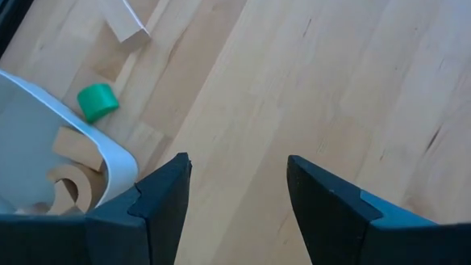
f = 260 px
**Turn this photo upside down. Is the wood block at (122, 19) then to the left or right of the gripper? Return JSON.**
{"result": "right"}

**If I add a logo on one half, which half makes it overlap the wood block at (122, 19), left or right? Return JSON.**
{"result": "left"}

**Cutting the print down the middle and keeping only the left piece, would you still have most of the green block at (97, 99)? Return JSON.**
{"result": "yes"}

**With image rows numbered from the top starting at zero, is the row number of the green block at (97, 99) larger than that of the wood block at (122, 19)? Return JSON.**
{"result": "yes"}

